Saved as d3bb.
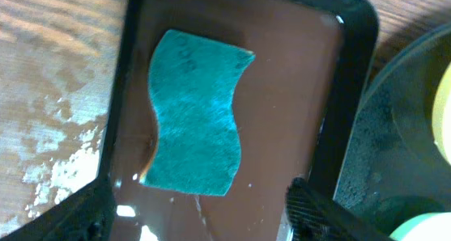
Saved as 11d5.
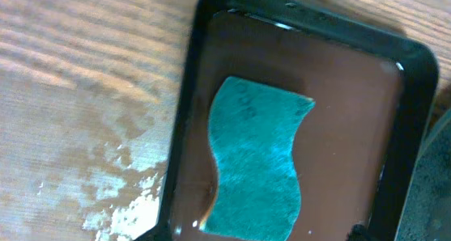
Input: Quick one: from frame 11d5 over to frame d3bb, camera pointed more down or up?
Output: Down.
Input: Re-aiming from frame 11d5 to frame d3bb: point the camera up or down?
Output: Down.
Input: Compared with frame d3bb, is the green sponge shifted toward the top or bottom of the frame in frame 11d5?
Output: Bottom.
